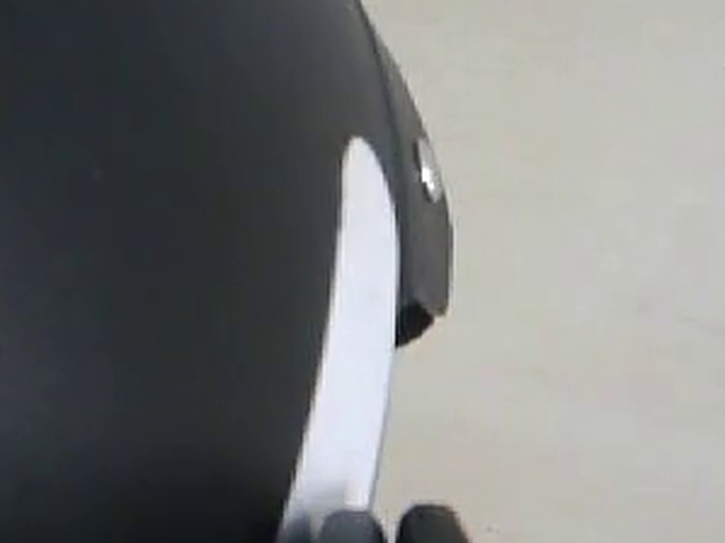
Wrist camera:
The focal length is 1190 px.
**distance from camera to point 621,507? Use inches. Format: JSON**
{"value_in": 16.4}

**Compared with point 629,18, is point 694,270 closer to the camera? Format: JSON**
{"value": true}

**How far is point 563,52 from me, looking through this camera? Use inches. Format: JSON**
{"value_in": 20.5}

